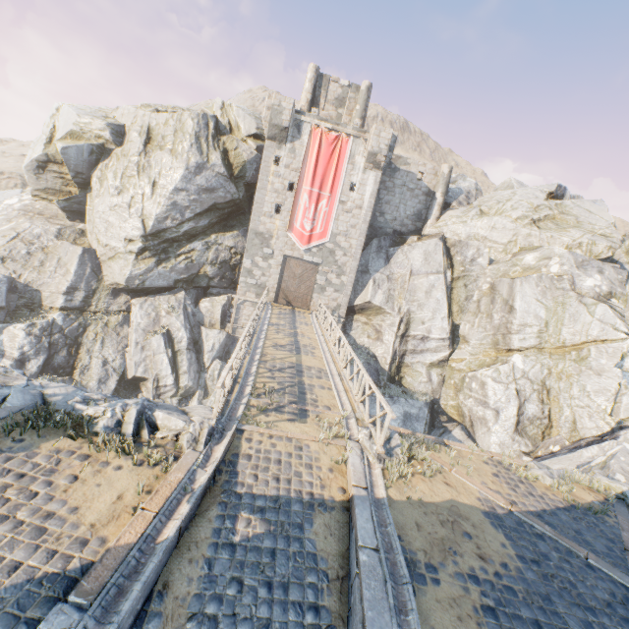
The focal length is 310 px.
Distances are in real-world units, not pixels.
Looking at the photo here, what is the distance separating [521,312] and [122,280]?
28.1 metres

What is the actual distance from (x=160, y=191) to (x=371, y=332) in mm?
19405

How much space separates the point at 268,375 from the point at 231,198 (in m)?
18.3

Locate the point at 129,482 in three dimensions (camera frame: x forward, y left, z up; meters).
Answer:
(5.70, 3.36, -3.04)

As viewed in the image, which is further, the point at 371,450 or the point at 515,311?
the point at 515,311

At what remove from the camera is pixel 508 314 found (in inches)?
841

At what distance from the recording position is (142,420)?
7.23m

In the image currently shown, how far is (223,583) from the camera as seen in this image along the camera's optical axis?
495cm

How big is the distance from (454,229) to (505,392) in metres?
14.2

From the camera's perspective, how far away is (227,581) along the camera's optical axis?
16.4 feet

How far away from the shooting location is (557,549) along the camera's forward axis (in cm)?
657

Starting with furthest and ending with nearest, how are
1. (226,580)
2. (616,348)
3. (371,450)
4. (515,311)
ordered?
(515,311)
(616,348)
(371,450)
(226,580)

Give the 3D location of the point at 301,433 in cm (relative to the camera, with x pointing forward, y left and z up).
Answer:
(830, 35, -315)

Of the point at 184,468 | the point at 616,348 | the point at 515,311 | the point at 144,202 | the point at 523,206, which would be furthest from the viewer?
the point at 523,206

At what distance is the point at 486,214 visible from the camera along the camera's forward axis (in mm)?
26312

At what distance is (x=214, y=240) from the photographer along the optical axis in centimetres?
2516

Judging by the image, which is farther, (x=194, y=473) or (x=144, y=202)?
(x=144, y=202)

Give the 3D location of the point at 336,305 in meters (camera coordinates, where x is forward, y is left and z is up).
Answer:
(26.12, -1.84, 0.78)

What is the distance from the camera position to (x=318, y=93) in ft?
89.9

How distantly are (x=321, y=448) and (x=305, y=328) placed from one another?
39.0 feet

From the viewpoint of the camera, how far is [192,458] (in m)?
6.41

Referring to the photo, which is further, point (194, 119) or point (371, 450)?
point (194, 119)

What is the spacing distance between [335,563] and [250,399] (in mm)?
4845
